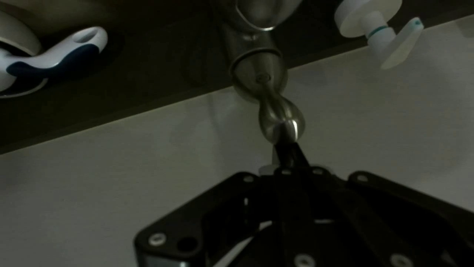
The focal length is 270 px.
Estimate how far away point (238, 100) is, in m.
0.350
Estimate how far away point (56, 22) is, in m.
0.311
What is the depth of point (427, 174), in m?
0.322
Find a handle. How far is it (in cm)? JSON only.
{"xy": [78, 49], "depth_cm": 29.7}
